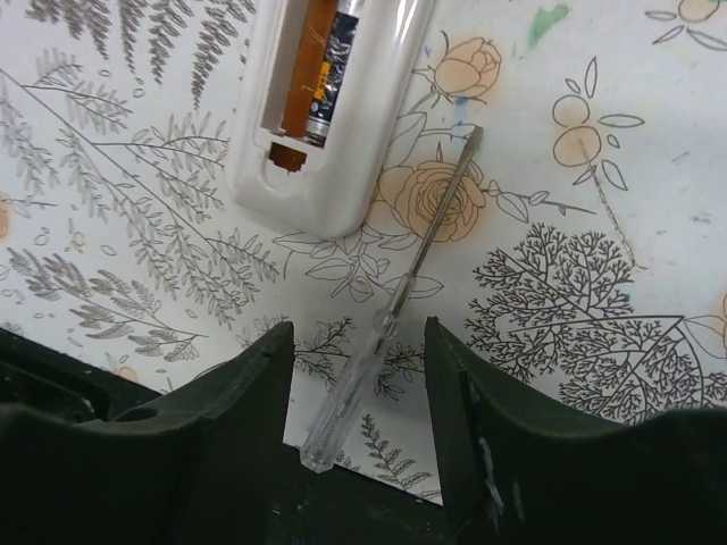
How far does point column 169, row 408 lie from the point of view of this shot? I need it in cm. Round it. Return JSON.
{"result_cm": 8}
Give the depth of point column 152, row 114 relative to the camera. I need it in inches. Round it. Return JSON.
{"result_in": 7}
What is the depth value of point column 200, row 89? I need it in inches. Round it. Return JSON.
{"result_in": 6}
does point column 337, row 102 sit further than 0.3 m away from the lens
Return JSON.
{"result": false}
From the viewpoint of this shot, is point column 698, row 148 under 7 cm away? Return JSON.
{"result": false}
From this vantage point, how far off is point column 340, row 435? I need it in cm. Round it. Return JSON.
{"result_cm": 18}
